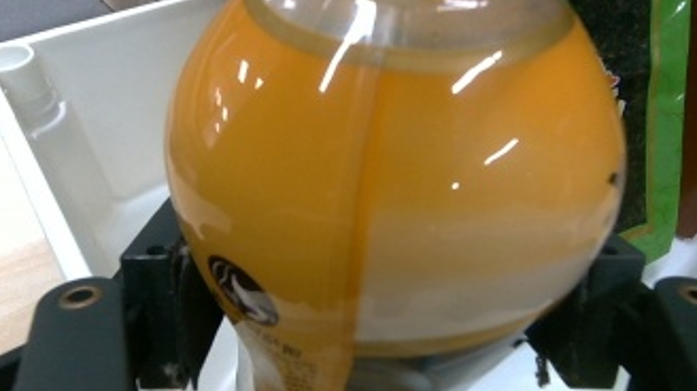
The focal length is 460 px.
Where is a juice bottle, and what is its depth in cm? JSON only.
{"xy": [389, 162], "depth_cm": 5.0}
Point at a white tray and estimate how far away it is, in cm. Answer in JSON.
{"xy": [73, 117], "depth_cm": 17.4}
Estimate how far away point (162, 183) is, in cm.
21.6
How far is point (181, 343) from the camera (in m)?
0.07
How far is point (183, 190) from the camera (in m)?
0.06
